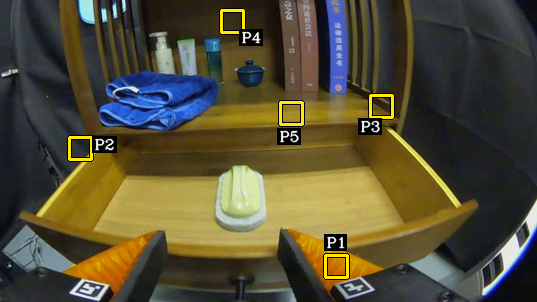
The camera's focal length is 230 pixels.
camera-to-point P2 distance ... 101 centimeters
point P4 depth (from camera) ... 53 centimeters
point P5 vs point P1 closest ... Point P1
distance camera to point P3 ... 40 centimeters
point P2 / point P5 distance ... 126 centimeters
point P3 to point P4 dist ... 45 centimeters
